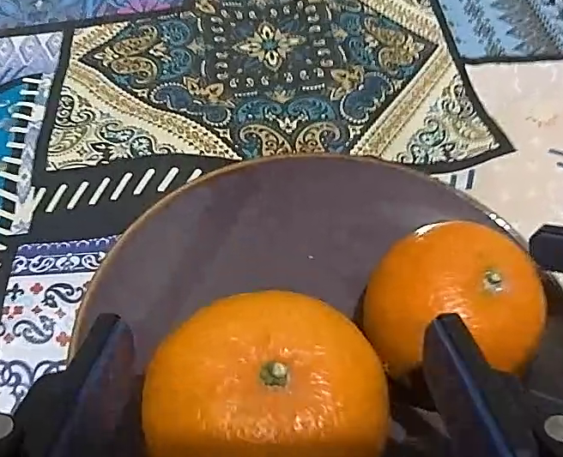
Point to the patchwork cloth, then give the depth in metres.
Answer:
(262,62), 0.283 metres

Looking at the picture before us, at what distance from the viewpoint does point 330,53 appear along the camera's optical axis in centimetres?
28.1

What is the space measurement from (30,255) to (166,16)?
0.173 meters

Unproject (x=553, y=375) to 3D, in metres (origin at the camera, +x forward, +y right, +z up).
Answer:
(0.187, 0.109, -0.061)

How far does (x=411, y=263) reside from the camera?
0.169 metres

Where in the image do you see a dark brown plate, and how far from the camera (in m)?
(280, 193), 0.209 m

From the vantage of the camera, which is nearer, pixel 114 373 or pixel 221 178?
pixel 114 373

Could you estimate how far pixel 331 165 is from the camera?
8.68 inches

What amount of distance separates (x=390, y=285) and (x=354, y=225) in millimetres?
47

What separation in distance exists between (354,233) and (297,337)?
0.284 feet

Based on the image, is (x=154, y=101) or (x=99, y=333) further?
(x=154, y=101)

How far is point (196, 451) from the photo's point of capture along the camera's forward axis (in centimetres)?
12.0

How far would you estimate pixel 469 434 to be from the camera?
3.39 inches

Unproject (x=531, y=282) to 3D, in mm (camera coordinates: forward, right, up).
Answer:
(170, 87, -20)

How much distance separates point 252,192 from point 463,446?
0.448ft

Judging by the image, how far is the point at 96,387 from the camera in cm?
9.2

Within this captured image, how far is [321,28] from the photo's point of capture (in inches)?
11.52

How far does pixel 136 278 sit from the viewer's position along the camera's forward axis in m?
0.174

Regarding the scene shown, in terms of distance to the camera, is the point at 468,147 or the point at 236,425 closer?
the point at 236,425
